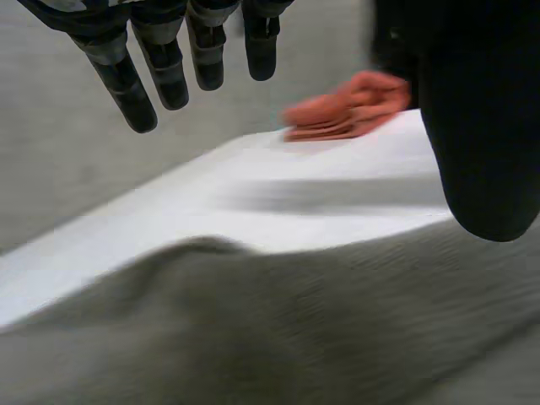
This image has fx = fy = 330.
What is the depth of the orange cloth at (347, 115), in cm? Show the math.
Real size ≈ 9.2 cm
Edges: (336, 92), (358, 136)
Apparent size = √((358 − 336)² + (136 − 92)²) = 49 px
Depth = focal length × real size ÷ apparent size = 330 × 9.2 ÷ 49 = 62.0 cm
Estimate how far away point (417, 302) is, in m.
0.202
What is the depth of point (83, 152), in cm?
66.2
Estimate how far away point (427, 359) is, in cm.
16.6
